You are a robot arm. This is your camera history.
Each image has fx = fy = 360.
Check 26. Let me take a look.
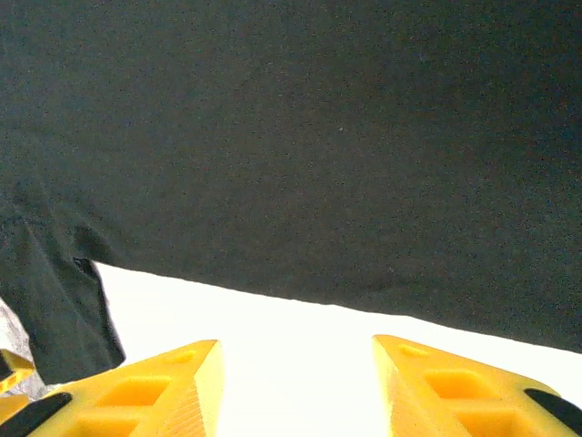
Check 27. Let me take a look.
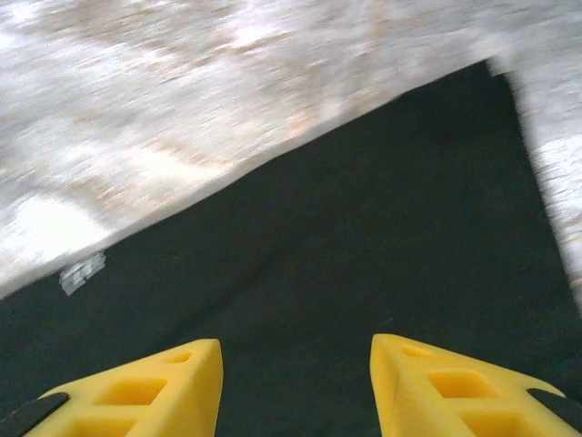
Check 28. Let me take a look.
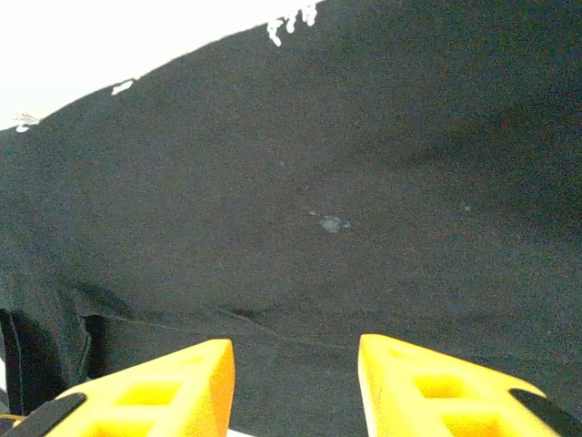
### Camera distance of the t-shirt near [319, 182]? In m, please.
0.170 meters

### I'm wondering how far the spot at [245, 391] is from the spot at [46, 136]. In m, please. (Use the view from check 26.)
0.288 meters

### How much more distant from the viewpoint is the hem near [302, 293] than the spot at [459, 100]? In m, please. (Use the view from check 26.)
0.061 meters

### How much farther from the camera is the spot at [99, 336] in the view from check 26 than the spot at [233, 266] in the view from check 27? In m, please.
0.151 meters

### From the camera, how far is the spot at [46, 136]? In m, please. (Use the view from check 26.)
0.326 meters

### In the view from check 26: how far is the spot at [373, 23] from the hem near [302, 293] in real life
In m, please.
0.147 meters

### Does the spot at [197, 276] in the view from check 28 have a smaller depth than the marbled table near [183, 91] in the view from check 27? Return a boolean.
False

